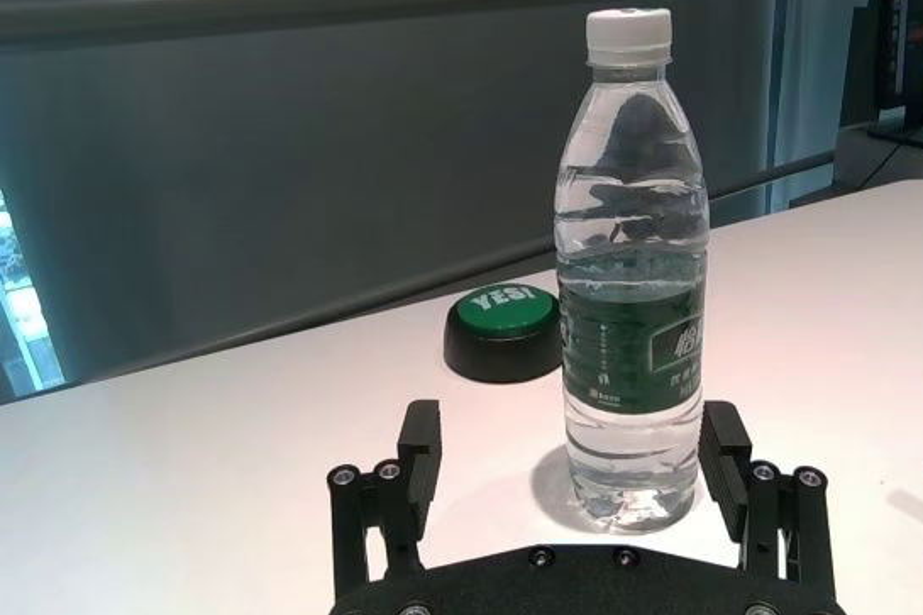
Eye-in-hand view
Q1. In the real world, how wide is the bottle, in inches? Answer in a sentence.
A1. The bottle measures 2.4 inches across.

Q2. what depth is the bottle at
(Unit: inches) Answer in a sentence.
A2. The distance between the lens and the bottle is 10.1 inches.

